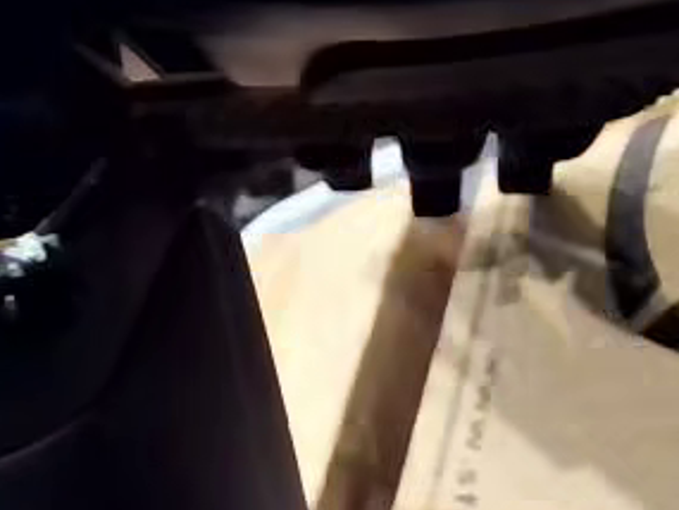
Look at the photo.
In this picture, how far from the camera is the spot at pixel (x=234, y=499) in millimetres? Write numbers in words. Seventy-five millimetres.
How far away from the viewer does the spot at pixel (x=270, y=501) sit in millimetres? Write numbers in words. Eighty-four millimetres.
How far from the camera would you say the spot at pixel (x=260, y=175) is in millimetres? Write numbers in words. Seventy-seven millimetres.
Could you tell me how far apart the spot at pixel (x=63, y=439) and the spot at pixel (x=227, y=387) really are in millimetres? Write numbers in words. Twenty-one millimetres.
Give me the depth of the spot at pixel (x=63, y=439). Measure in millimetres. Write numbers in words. Fifty-eight millimetres.
